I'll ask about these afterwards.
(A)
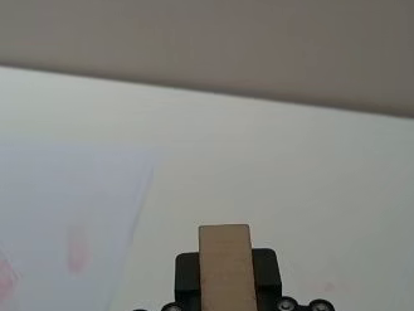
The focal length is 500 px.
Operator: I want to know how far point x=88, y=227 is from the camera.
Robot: 34.5 centimeters
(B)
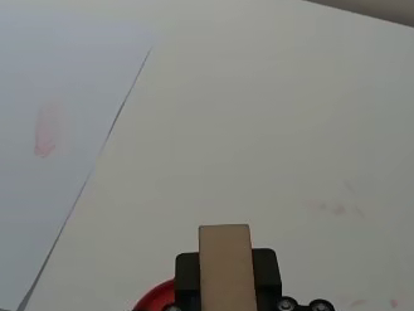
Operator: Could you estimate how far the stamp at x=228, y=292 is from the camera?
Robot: 14.9 centimeters
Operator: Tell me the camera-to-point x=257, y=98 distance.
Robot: 30.5 centimeters
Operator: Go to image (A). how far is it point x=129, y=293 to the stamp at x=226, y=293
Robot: 17.6 centimeters
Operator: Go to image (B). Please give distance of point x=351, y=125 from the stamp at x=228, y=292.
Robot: 17.9 centimeters
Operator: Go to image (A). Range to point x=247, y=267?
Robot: 15.3 centimeters
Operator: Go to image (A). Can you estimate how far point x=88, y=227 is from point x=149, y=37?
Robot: 18.7 centimeters
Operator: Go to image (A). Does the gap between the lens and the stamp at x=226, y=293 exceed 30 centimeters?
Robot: No
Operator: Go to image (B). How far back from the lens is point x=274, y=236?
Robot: 25.2 centimeters
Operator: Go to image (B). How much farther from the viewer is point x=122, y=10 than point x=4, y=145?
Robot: 7.3 centimeters
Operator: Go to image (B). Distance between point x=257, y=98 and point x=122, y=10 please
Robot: 12.0 centimeters
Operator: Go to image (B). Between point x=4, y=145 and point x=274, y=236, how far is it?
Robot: 15.4 centimeters
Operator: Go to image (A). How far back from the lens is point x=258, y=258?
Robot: 15.7 centimeters
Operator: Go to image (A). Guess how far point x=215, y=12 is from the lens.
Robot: 41.4 centimeters
